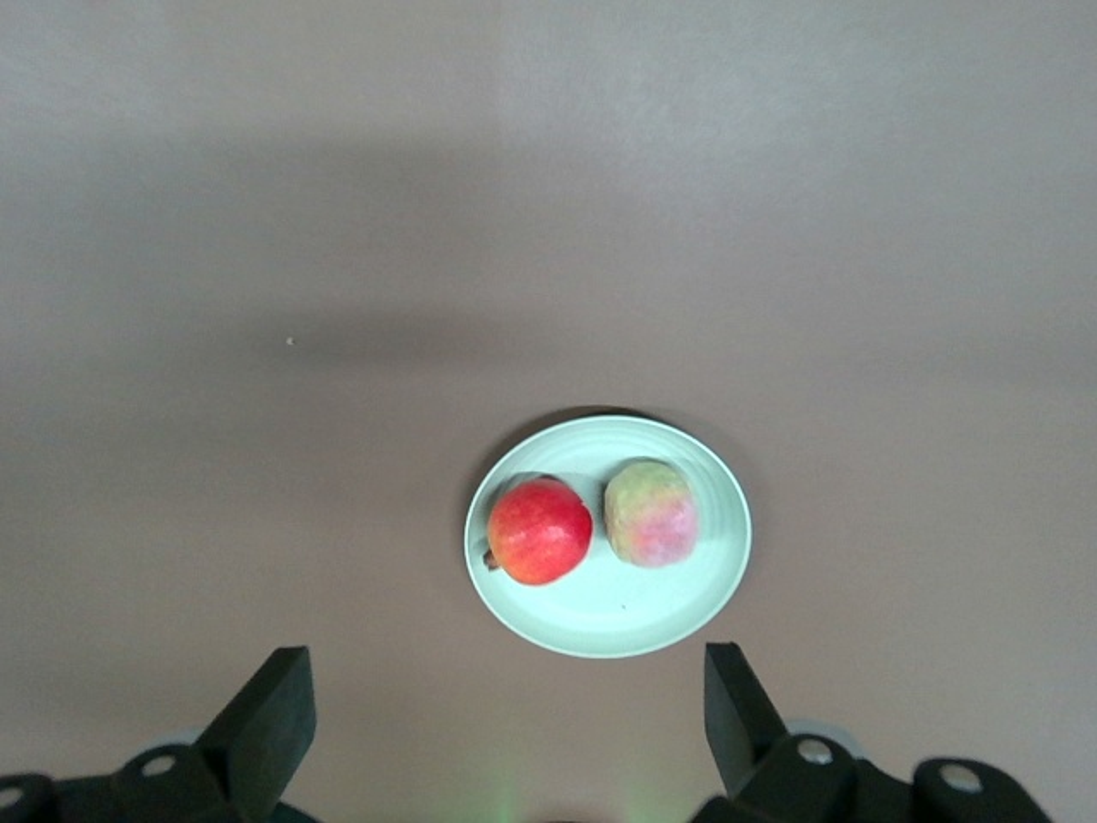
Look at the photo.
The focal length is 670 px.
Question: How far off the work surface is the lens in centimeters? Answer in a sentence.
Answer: The lens's height over the work surface is 46.3 cm.

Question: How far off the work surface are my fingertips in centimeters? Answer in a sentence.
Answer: The tool tip's height over the work surface is 33.6 cm.

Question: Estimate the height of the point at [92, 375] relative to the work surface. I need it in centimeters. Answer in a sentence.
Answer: Relative to the work surface, the height of the point at [92, 375] is 0.0 cm.

